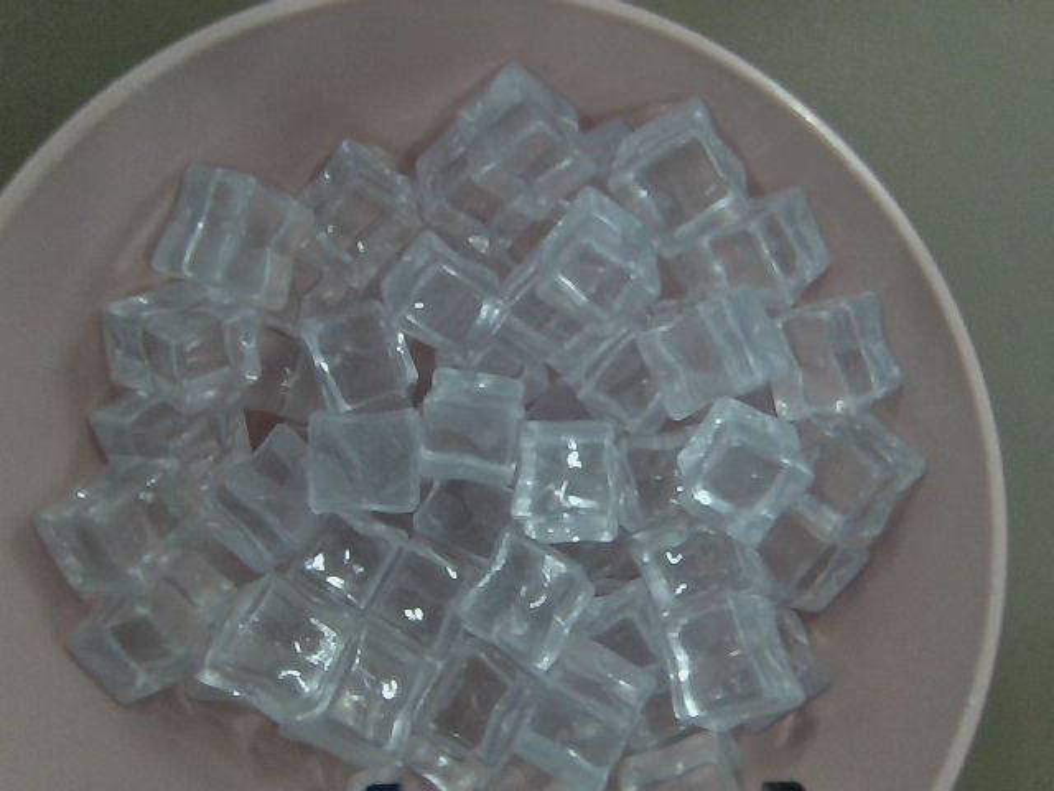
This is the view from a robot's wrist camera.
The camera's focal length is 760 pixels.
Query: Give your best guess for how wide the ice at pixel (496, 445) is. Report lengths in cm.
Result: 2.3cm.
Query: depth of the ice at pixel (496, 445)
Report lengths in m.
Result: 0.182m.
